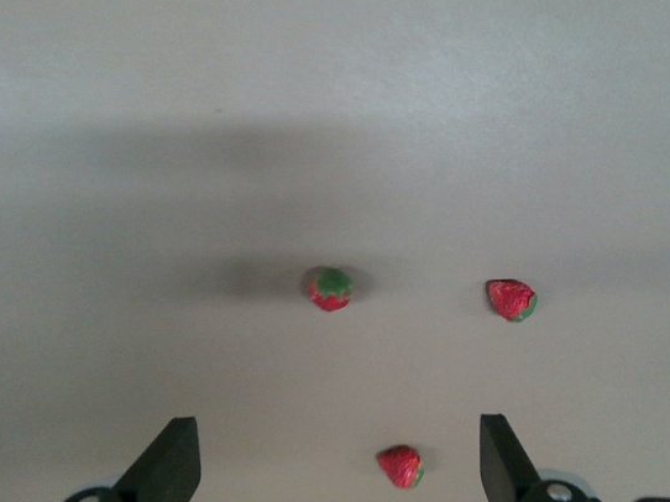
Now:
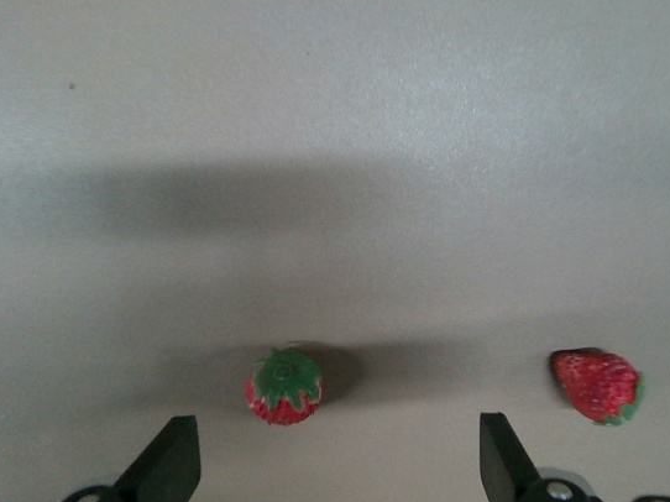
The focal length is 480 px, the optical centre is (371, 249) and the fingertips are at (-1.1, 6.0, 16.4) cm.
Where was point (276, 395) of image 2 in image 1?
[328, 291]
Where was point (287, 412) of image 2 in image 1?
[332, 302]
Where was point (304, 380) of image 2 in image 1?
[343, 284]
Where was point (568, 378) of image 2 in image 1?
[493, 294]
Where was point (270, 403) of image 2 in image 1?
[324, 296]
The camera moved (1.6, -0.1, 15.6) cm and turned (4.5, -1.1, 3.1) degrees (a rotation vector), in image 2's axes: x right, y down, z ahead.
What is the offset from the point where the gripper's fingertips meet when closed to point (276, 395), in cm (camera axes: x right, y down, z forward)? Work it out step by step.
Same point in image 1: (328, 291)
Lens distortion: small
Corrected for the turn = (328, 291) rotated by (-4.5, 1.1, -3.1) degrees = (340, 331)
Shift in x = 340 - 276 = 64 px
Pixels from centre = 340 - 371 = -31 px
Depth = (focal length × move right - pixels from centre × move ahead) / shift = (480 × 1.6 - (-31) × 15.6) / 64 = (768 - (-483.6)) / 64 = 1251.6 / 64 = 19.6 cm
Right of the camera = (x - centre x) × depth / focal length = (276 - 371) × 19.6 / 480 = -3.9 cm
Down from the camera = (y - centre y) × depth / focal length = (395 - 249) × 19.6 / 480 = 6.0 cm
Offset = (right, down, depth) - fingertips = (-3.9, 6.0, 19.6) - (-1.1, 6.0, 16.4) = (-2.8, 0.0, 3.2) cm
Between the fingers? no
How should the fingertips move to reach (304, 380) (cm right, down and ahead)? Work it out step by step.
Same point in image 1: (343, 284)
Lens distortion: small
Corrected for the turn = (343, 284) rotated by (-4.5, 1.1, -3.1) degrees = (355, 323)
Shift in y = 323 - 380 = -57 px
Pixels from centre = 323 - 249 = 74 px
Depth = (focal length × move down - pixels from centre × move ahead) / shift = (480 × (-0.1) - 74 × 15.6) / (-57) = (-48 - 1154.4) / (-57) = -1202.4 / (-57) = 21.1 cm
Right of the camera = (x - centre x) × depth / focal length = (304 - 371) × 21.1 / 480 = -2.9 cm
Down from the camera = (y - centre y) × depth / focal length = (380 - 249) × 21.1 / 480 = 5.8 cm
Offset = (right, down, depth) - fingertips = (-2.9, 5.8, 21.1) - (-1.1, 6.0, 16.4) = (-1.8, -0.2, 4.7) cm
Between the fingers? no
